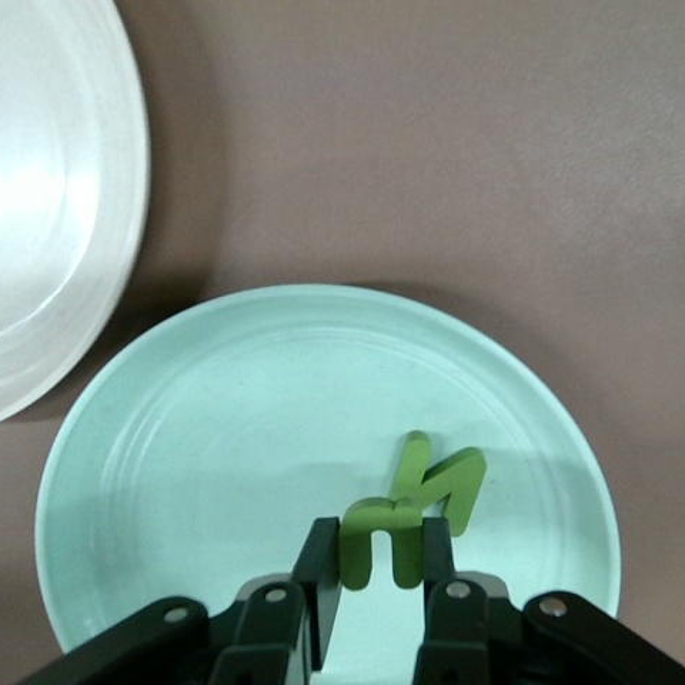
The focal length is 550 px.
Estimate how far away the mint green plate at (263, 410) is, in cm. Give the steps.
True span: about 18.1 cm
Edges: (44, 476), (584, 440)
Span in the image = sqrt((584 - 44)^2 + (476 - 440)^2) = 541 px
Distance from the camera = focal length * true span / span in the image = 550 * 18.1 / 541 = 18.4 cm
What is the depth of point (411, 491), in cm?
19.5
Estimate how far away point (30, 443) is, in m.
0.215
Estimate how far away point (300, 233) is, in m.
0.194
